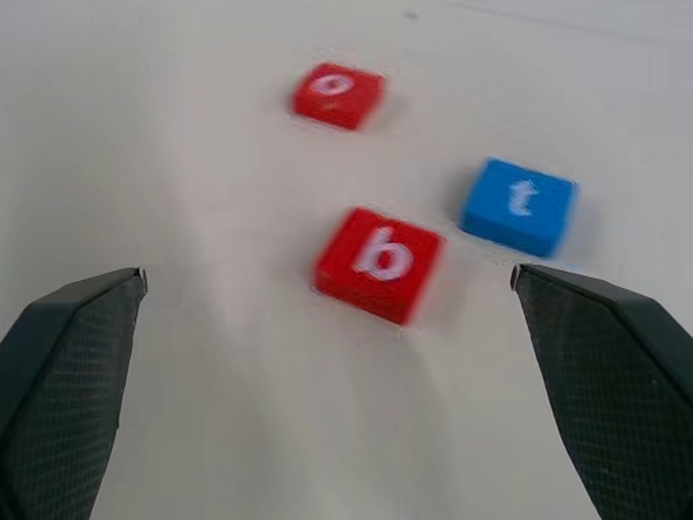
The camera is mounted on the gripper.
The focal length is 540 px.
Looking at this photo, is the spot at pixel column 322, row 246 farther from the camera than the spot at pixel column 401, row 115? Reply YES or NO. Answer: NO.
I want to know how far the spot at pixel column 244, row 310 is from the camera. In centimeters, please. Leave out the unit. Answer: 15.2
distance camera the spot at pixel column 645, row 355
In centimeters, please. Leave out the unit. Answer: 7.0
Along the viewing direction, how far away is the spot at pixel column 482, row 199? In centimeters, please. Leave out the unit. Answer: 17.3
